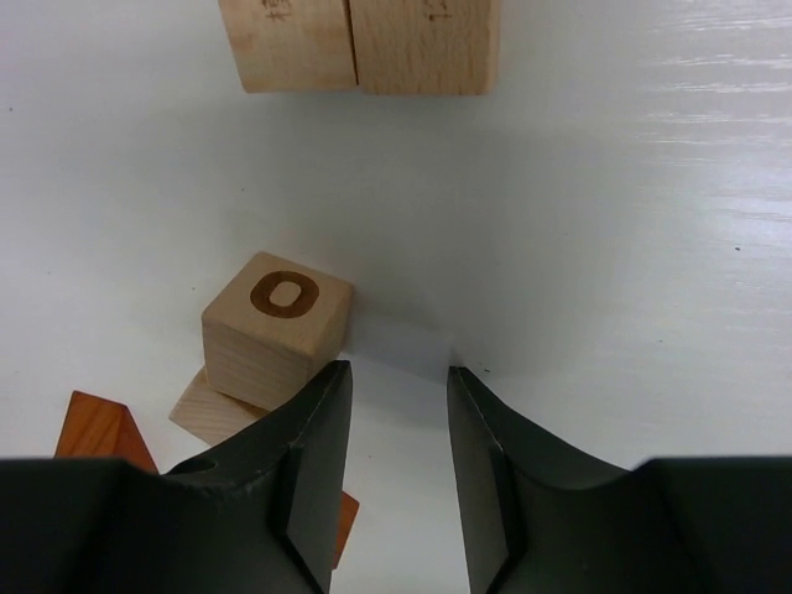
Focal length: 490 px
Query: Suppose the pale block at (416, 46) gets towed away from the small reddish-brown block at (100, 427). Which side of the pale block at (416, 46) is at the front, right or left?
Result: right
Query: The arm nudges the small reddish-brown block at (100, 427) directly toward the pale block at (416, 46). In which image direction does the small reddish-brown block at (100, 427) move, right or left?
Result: right
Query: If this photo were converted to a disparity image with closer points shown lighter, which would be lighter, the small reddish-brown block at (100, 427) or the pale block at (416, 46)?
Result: the pale block
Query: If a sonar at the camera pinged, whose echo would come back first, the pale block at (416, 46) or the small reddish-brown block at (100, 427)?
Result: the pale block
